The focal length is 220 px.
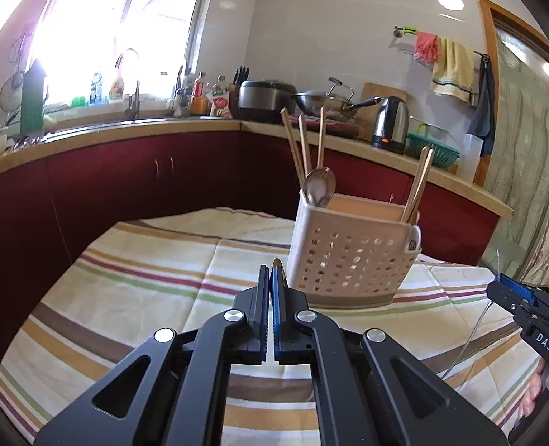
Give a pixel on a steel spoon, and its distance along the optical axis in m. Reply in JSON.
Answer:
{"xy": [319, 191], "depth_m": 0.251}

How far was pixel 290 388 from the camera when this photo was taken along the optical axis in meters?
0.18

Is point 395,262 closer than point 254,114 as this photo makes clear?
Yes

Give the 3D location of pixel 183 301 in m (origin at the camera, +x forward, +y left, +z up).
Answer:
(0.262, 0.120, -0.105)

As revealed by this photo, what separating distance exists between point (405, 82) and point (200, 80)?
1154 mm

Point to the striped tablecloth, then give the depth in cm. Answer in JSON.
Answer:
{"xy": [135, 273], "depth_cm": 28.2}

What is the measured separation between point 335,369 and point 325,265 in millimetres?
215

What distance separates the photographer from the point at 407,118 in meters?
0.69

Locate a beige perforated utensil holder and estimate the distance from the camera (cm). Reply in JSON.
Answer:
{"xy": [353, 263], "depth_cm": 25.5}

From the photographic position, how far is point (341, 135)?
0.86m

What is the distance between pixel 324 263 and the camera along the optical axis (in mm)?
264

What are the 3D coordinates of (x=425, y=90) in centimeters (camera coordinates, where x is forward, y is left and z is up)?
(82.0, -82.3, 70.8)

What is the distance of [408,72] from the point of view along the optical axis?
2.731ft

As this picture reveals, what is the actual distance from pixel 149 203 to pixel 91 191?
223mm

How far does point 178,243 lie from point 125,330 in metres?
0.20

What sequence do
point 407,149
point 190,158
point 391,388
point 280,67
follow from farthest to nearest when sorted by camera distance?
1. point 280,67
2. point 407,149
3. point 190,158
4. point 391,388

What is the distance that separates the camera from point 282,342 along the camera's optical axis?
69 mm

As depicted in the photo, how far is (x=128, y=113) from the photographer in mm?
802

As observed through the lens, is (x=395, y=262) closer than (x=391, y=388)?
No

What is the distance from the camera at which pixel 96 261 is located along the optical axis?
0.28 meters
